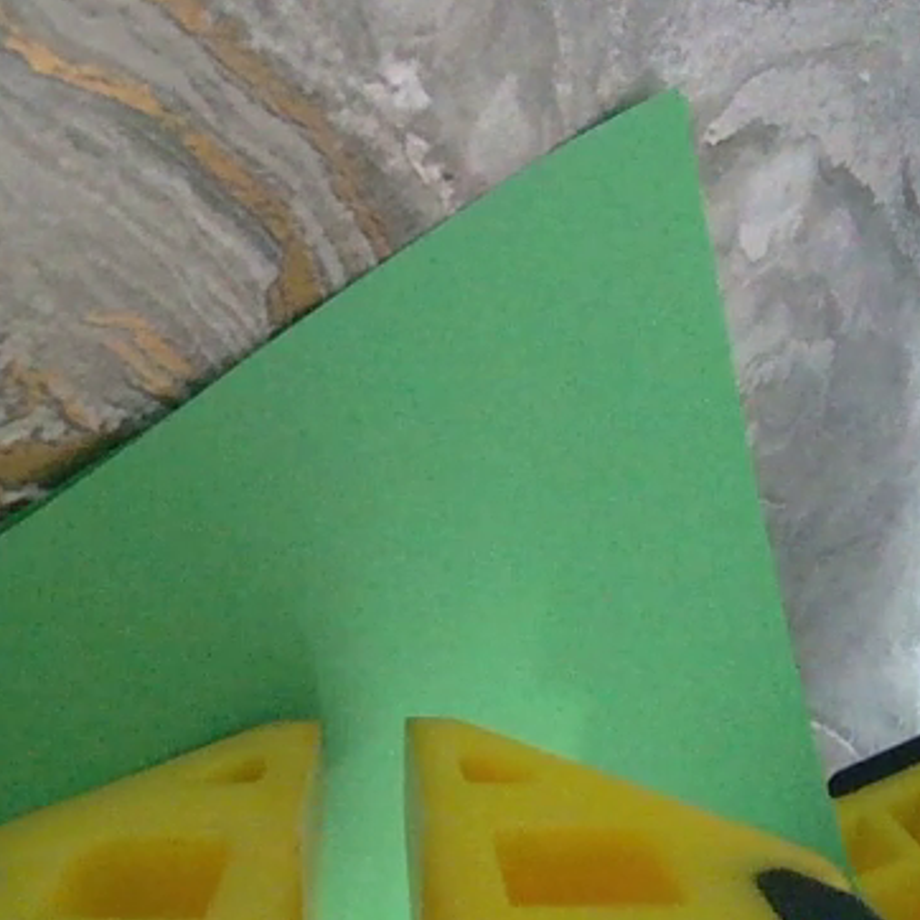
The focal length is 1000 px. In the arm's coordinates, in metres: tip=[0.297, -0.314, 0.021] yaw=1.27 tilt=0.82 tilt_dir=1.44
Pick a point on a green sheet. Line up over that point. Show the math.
Green sheet: at (466, 499)
Spot straight below the gripper: (331, 758)
Error right in the image ≈ 0.020 m
Error up in the image ≈ 0.021 m
Image right, in the arm's axes = (cos(yaw), sin(yaw)) = (cos(1.27), sin(1.27)) = (0.296, 0.955)
Image up, in the arm's axes = (-sin(yaw), cos(yaw)) = (-0.955, 0.296)
Move = error right × image right + error up × image up = 0.020 × (0.296, 0.955) + 0.021 × (-0.955, 0.296) = (-0.014, 0.025) m
Goal = tip + move = (0.297, -0.314) + (-0.014, 0.025) = (0.283, -0.289) m
Length of the move = √((-0.014)² + 0.025²) = 0.029 m
Lined up before the move (within 0.02 m)? 0.029 ≥ 0.02, so no
